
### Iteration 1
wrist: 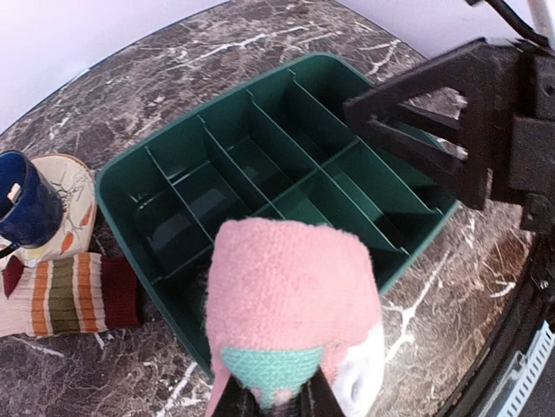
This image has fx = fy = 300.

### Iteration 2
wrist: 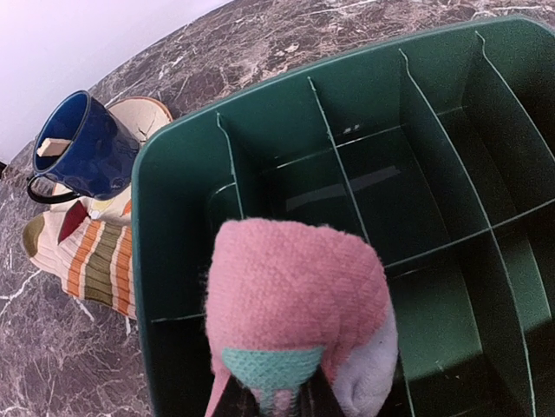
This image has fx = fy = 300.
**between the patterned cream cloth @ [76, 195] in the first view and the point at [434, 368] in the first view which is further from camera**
patterned cream cloth @ [76, 195] in the first view

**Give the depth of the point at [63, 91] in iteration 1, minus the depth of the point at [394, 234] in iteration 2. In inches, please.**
7.9

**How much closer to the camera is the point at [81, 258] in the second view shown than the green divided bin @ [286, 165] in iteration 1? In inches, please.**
3.3

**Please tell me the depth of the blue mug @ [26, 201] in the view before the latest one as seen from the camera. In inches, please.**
8.8

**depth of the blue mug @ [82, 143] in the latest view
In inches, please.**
8.4

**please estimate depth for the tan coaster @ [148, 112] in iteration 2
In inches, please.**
11.6

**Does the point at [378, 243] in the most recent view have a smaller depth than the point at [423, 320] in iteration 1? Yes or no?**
Yes

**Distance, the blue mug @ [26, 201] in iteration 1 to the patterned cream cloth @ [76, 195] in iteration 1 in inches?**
3.3

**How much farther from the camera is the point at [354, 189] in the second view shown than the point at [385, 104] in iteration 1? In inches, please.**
3.4

